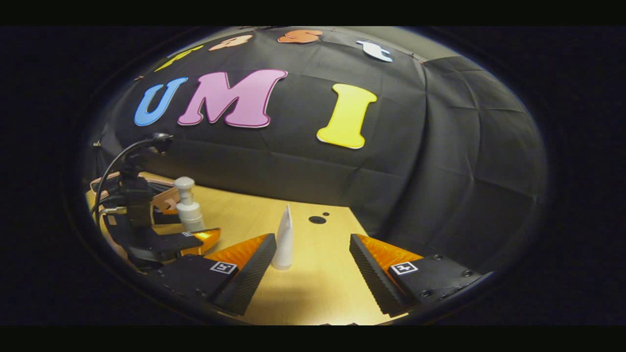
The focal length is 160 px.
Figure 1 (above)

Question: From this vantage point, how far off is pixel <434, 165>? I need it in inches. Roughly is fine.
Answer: 20 inches

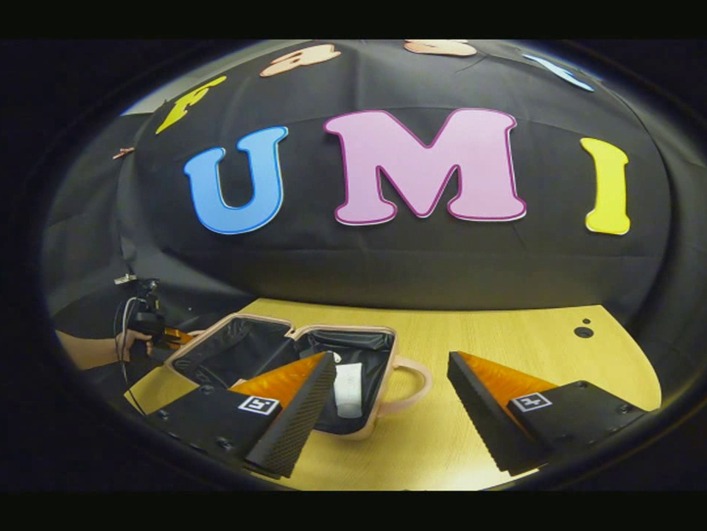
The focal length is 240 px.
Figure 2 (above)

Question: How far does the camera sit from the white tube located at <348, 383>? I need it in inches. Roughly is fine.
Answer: 15 inches

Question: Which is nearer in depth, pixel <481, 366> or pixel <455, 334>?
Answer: pixel <481, 366>

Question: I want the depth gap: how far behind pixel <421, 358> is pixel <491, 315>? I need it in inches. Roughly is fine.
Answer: 3 inches

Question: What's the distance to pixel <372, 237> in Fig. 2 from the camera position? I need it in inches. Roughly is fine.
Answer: 19 inches

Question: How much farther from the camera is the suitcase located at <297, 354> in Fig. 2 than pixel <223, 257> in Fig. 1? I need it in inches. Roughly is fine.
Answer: 14 inches

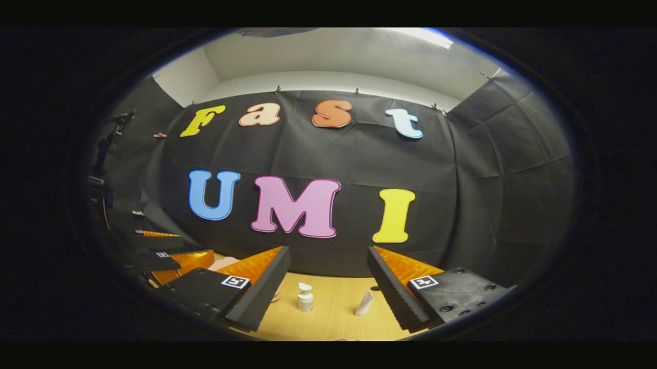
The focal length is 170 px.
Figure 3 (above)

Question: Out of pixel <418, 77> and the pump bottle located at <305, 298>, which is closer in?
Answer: the pump bottle located at <305, 298>

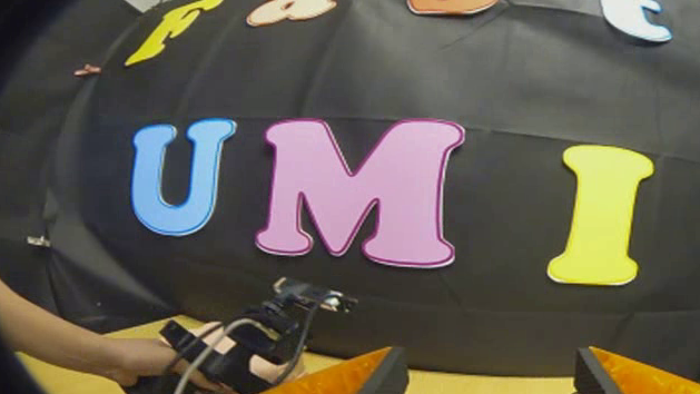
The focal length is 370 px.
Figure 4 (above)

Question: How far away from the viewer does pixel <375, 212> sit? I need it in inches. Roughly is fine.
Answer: 23 inches

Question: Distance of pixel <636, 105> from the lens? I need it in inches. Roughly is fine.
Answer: 19 inches

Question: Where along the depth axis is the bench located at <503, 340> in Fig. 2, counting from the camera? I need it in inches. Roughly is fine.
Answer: 16 inches

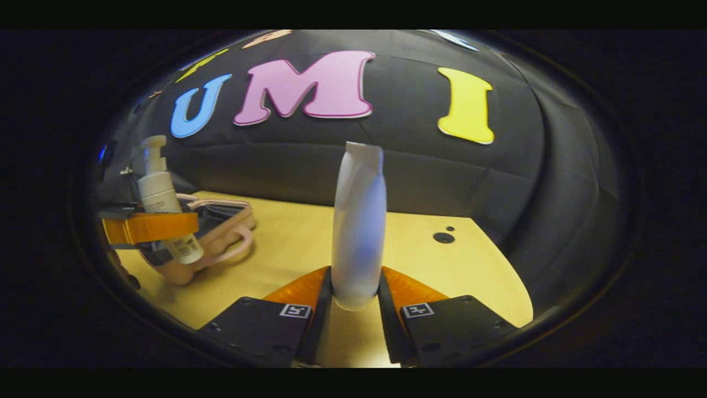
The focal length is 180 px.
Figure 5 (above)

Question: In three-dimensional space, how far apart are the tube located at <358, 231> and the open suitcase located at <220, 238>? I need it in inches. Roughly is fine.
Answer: 12 inches

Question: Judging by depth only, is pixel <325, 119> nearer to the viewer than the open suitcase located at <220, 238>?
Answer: no

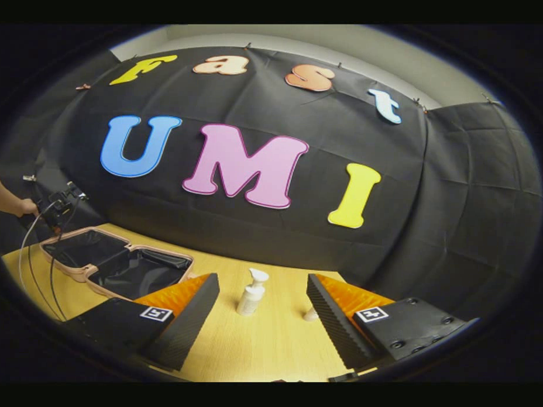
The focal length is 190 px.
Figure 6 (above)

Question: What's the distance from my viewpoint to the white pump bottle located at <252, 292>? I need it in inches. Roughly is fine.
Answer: 14 inches

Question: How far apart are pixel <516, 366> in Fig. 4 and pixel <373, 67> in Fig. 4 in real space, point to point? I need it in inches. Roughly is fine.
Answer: 27 inches

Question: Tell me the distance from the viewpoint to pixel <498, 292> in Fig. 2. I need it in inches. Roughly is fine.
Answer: 18 inches

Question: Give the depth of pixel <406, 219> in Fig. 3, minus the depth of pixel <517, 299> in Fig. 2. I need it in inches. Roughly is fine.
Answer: 8 inches

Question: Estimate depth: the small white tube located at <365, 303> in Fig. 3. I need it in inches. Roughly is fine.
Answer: 15 inches

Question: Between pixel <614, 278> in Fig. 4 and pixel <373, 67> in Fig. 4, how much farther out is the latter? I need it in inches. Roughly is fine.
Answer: 7 inches

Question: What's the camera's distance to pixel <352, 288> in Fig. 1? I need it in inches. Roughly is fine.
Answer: 9 inches

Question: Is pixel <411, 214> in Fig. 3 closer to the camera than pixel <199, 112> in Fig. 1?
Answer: no

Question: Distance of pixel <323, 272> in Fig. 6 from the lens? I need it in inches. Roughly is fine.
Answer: 28 inches

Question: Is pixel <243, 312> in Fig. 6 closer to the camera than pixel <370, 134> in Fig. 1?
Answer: yes

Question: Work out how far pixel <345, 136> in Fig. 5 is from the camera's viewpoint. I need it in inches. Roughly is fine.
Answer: 15 inches

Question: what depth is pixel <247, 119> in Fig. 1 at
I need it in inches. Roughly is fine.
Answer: 17 inches

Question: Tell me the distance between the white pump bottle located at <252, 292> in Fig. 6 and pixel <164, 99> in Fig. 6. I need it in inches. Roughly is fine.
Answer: 30 inches

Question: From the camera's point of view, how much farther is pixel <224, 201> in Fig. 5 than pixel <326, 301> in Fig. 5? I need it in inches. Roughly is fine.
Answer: 12 inches

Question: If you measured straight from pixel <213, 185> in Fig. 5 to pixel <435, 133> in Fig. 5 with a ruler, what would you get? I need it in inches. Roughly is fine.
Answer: 30 inches

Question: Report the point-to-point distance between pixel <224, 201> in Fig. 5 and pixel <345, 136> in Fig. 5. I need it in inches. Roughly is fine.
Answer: 15 inches

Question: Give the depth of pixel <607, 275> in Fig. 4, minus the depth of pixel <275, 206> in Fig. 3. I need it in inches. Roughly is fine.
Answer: -8 inches

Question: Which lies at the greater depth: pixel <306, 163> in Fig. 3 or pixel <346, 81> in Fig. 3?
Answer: pixel <346, 81> in Fig. 3

